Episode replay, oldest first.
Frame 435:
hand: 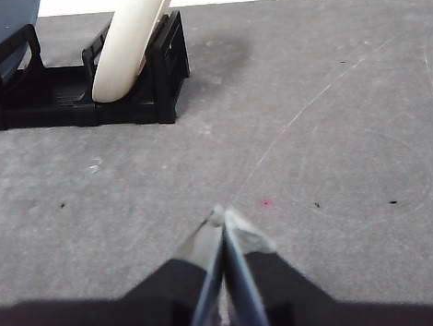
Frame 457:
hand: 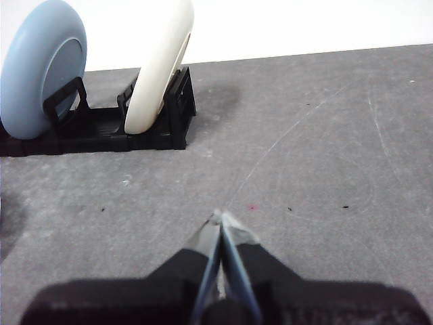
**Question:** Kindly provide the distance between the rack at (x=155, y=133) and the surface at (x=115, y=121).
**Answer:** 12.5 centimetres

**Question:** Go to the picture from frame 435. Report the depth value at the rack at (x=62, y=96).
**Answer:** 47.9 centimetres

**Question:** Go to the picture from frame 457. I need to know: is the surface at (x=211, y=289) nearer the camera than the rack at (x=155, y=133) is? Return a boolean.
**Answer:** True

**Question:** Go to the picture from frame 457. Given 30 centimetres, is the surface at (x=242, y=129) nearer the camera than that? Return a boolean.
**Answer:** False

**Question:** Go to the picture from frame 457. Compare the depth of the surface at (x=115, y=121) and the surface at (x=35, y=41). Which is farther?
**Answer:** The surface at (x=115, y=121)

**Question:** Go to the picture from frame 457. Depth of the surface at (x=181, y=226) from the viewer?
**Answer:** 29.6 centimetres

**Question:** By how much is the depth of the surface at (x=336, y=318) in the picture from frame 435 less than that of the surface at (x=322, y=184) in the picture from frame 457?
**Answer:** 27.1 centimetres

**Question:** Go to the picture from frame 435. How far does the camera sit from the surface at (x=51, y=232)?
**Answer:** 31.0 centimetres

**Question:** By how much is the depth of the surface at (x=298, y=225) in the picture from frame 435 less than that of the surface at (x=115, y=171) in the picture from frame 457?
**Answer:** 9.9 centimetres

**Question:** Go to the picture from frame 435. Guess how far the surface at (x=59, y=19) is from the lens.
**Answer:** 75.4 centimetres

